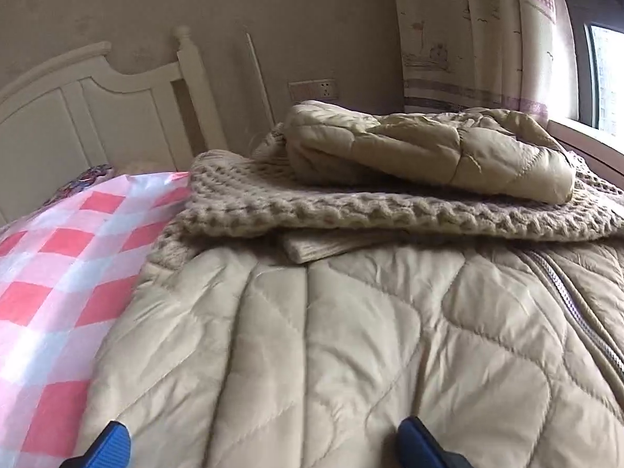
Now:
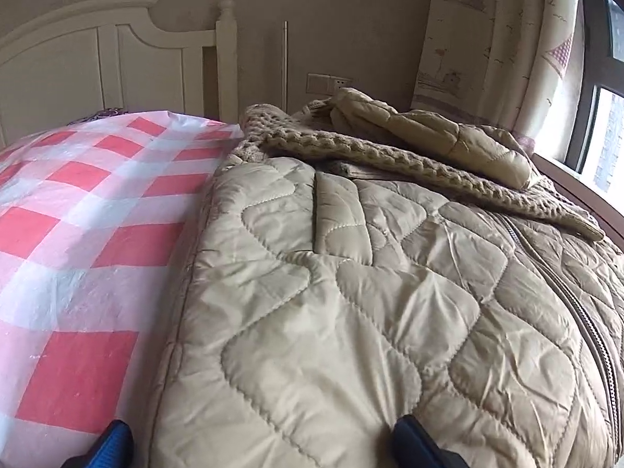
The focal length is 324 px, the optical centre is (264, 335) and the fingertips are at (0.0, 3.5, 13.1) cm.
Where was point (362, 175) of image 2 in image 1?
[322, 252]
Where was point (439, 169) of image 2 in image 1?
[440, 213]
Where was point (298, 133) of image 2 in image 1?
[223, 209]
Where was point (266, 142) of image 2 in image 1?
[186, 231]
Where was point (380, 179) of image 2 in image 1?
[352, 251]
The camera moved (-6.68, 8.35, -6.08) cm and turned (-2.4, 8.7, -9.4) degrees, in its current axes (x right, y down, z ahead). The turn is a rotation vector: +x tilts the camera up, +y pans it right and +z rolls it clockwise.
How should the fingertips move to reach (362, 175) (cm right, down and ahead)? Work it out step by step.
Same point in image 1: (322, 252)
Lens distortion: too large to triangulate
Estimated depth ≈ 23.2 cm
Right of the camera ≈ 8.0 cm
Down from the camera ≈ -13.1 cm
Offset = (right, down, depth) − fingertips = (8.0, -13.1, 23.2) − (0.0, 3.5, 13.1) = (8.0, -16.6, 10.1) cm
Would the fingertips close on that exact spot? no
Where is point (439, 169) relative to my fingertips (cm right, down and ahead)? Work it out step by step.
Same point in image 1: (440, 213)
Lens distortion: too large to triangulate
Estimated depth ≈ 22.1 cm
Right of the camera ≈ 15.0 cm
Down from the camera ≈ -14.2 cm
Offset = (right, down, depth) − fingertips = (15.0, -14.2, 22.1) − (0.0, 3.5, 13.1) = (15.0, -17.7, 9.0) cm
Would the fingertips close on that exact spot? no
